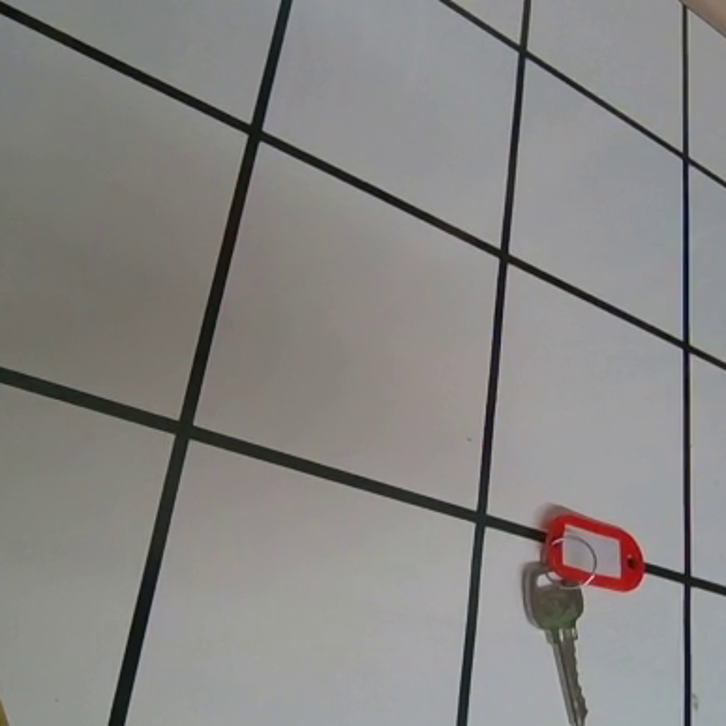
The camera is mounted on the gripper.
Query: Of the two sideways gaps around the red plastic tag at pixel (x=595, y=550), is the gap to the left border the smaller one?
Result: no
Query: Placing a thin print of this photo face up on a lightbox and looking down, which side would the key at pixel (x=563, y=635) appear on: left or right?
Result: right
